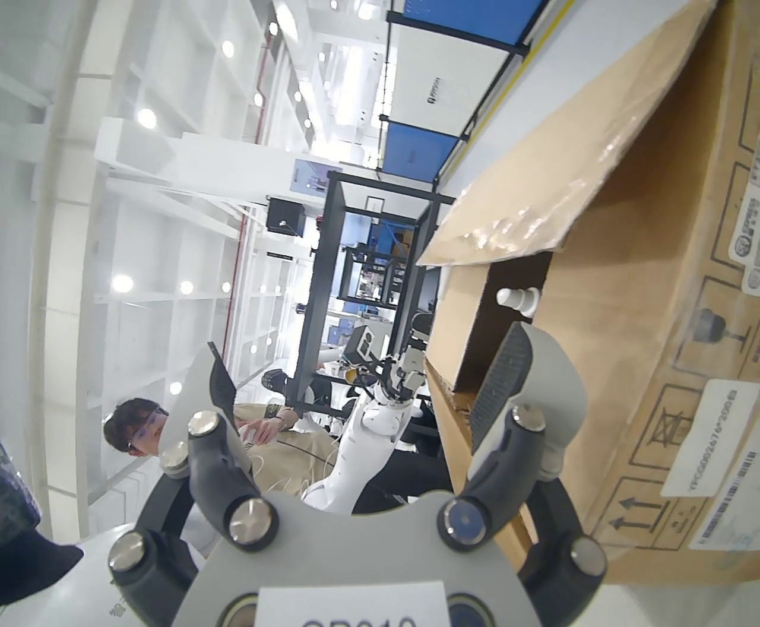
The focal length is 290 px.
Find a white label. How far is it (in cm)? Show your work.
Pixel: (399, 604)
Edge pixels: (257, 604), (446, 604)
Size in the image = 446 - 257 = 189 px
Actual size ≈ 3.8 cm
Distance from the camera = focal length × actual size / size in the image = 290 × 3.8 / 189 = 5.8 cm
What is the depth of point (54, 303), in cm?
291.4
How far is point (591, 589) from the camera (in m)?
0.06
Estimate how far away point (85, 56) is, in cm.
245.8
